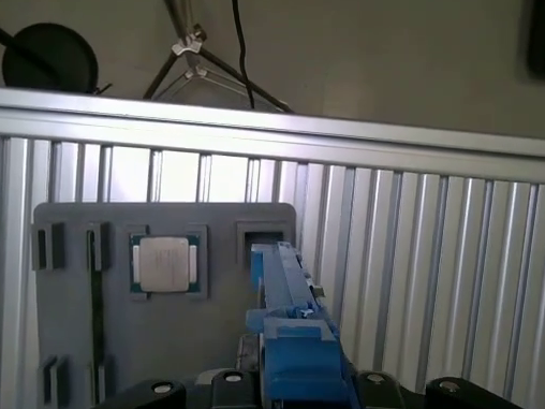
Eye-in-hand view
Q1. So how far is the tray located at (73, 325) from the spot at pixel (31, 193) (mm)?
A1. 111 mm

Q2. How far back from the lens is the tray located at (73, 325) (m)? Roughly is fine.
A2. 0.33 m

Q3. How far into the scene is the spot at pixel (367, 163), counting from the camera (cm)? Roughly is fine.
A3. 36 cm

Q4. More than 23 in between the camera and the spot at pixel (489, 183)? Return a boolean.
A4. False

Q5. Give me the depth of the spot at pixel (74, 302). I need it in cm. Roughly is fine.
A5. 33 cm

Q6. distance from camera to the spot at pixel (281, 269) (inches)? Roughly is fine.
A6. 8 in

